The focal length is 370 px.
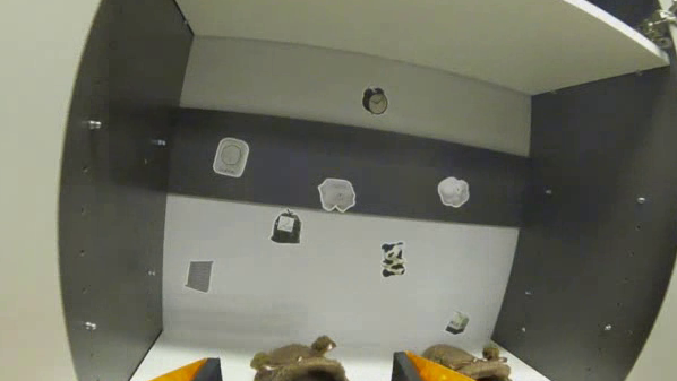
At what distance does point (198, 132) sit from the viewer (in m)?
0.412

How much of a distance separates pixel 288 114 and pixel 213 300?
0.288 metres

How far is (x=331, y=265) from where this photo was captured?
458 millimetres

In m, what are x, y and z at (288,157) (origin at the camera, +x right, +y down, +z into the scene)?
(-0.061, -0.046, 0.436)

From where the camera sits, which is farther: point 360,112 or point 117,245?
point 360,112

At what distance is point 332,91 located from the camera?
43.9 centimetres

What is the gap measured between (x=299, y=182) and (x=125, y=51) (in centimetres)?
27.2

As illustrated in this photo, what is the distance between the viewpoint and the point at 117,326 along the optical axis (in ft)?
0.834

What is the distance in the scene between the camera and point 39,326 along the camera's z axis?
0.128m

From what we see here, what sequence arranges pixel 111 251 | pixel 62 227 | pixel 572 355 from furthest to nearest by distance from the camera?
pixel 572 355
pixel 111 251
pixel 62 227

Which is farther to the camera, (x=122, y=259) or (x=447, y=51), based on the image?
(x=447, y=51)

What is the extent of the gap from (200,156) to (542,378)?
573 millimetres

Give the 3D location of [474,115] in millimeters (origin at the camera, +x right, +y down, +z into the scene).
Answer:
(192, -118, 473)

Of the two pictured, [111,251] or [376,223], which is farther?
[376,223]

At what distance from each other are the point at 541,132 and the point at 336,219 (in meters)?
0.340

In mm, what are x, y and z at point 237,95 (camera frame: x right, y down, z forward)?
(-122, -133, 417)

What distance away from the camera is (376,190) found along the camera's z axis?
46.0 cm

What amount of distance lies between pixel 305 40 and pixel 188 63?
0.492ft

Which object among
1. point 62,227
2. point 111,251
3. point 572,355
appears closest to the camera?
point 62,227

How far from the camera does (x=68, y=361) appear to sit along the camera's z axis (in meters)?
0.148

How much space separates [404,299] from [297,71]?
368 mm

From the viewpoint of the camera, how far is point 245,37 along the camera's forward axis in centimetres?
41.2

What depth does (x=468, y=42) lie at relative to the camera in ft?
1.200
